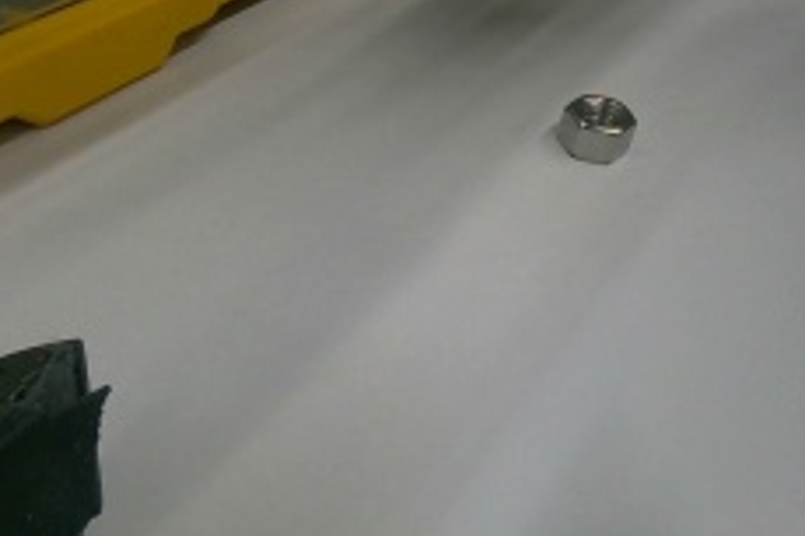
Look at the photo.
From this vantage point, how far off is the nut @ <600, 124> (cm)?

The nut @ <600, 124> sits about 24.1 cm away.

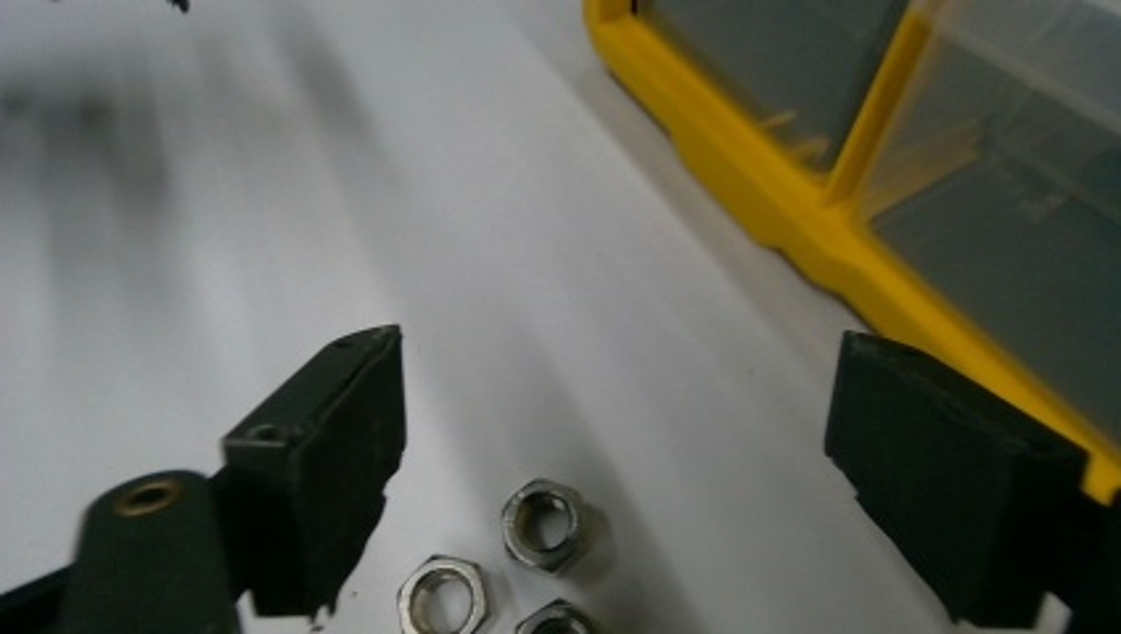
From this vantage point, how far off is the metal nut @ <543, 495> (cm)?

The metal nut @ <543, 495> sits about 15.1 cm away.

